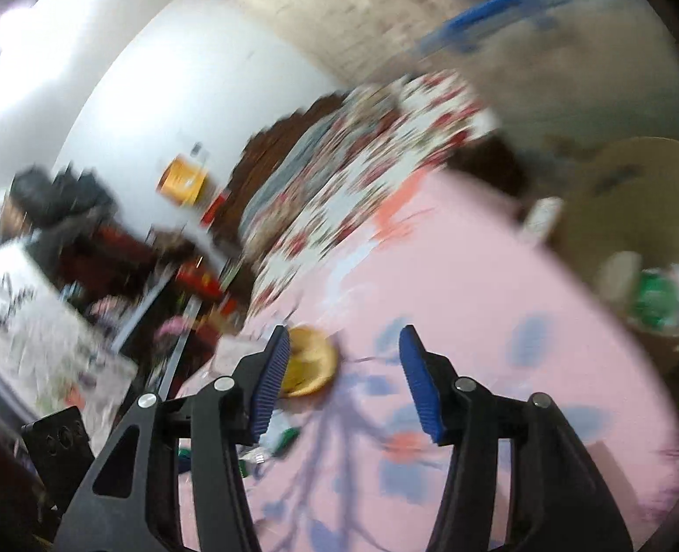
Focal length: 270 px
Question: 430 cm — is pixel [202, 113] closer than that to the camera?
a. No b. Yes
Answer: b.

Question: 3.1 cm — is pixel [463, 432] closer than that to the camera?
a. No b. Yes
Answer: a.

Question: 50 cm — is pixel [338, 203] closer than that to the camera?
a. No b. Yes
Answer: a.

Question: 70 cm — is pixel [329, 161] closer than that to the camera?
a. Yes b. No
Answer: b.

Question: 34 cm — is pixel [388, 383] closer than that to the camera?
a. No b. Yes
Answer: b.

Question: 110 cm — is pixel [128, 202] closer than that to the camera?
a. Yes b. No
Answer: b.

